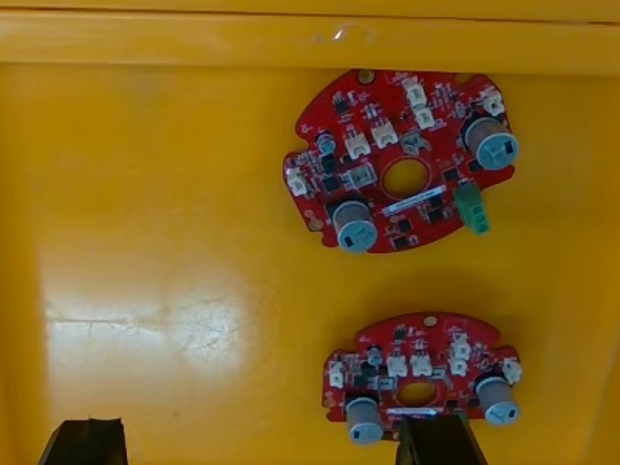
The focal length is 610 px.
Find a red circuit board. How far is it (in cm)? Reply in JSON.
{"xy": [450, 356], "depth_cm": 27.6}
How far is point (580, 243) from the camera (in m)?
0.27
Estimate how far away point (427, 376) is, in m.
0.28
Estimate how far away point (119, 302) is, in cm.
28.0
